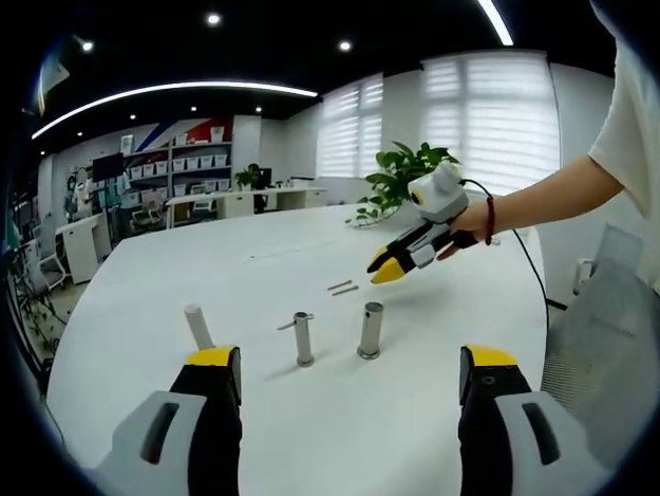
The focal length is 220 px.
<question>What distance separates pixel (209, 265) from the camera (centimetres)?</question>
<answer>46.3 cm.</answer>
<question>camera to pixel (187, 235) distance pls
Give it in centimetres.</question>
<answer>71.9 cm.</answer>
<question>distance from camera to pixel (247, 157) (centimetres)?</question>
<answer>484.3 cm.</answer>
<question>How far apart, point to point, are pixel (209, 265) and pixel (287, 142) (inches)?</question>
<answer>220.3 in.</answer>
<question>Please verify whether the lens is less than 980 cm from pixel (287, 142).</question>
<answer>Yes.</answer>
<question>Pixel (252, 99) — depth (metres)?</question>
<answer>4.259 m.</answer>
